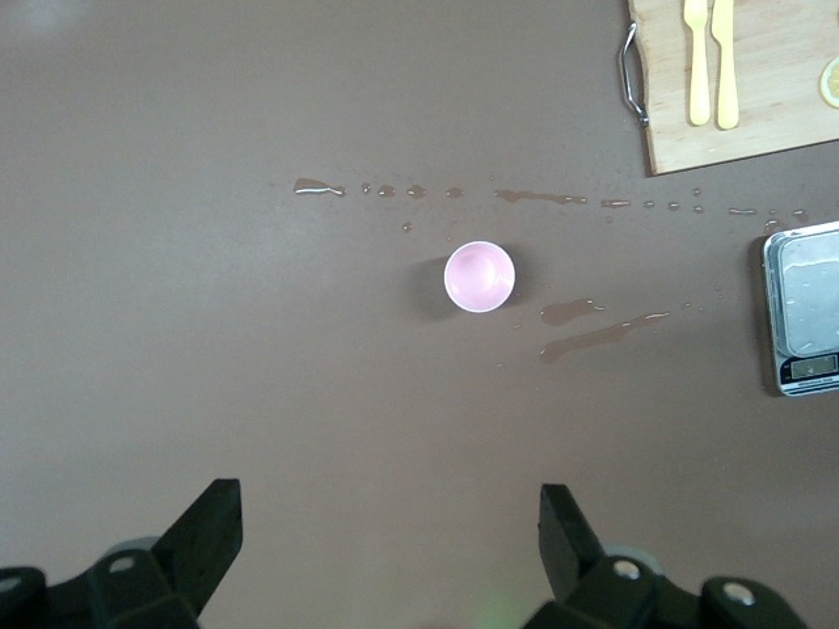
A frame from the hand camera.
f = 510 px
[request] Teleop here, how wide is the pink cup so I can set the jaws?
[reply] 8.0 cm.
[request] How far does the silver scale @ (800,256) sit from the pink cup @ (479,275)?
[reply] 37.1 cm.
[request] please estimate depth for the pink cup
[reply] 60.8 cm.
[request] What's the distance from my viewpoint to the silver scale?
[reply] 58.3 cm.
